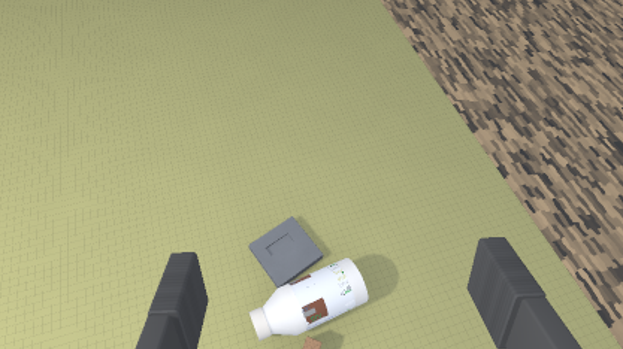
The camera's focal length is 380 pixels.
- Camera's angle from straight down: 32 deg
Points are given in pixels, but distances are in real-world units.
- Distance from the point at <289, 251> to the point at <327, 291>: 7.8 cm
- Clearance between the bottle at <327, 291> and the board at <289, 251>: 0.7 cm
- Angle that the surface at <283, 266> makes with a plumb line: 90 deg
